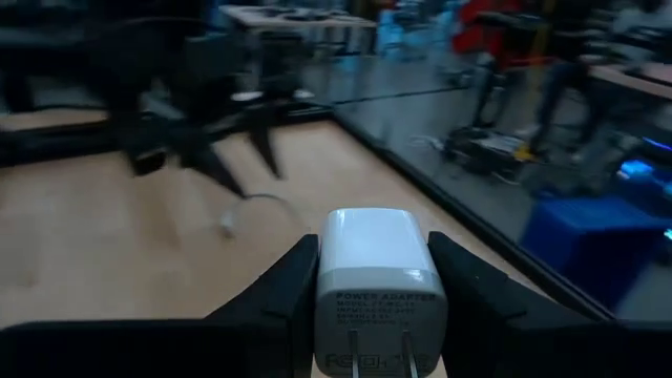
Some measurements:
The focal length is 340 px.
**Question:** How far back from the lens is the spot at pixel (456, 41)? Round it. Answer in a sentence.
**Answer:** I'd say 4.0 metres.

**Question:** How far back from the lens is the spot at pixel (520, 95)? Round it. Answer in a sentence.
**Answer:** I'd say 3.1 metres.

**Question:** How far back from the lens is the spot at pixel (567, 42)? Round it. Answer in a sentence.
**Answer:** I'd say 2.1 metres.

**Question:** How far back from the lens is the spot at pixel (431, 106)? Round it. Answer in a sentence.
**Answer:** I'd say 3.5 metres.

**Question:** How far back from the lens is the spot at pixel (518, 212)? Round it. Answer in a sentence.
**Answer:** I'd say 2.1 metres.

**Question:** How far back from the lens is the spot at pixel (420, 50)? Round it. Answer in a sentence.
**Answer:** I'd say 4.5 metres.

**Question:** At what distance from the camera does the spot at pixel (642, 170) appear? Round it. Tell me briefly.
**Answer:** About 2.0 metres.

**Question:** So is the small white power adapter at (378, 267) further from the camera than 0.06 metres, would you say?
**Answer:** Yes

